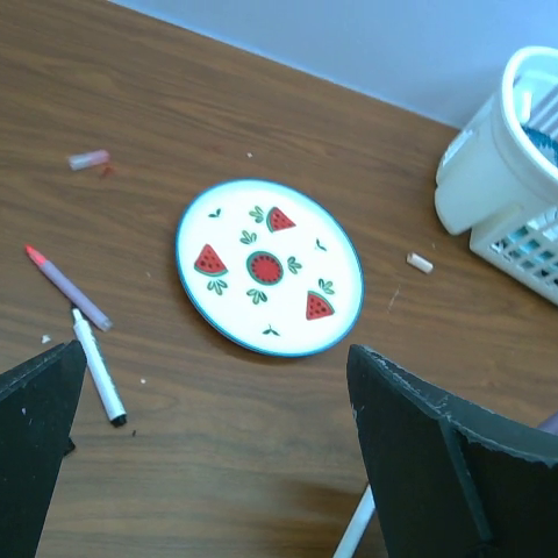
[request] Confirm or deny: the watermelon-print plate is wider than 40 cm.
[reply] no
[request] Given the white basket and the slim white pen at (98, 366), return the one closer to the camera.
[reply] slim white pen
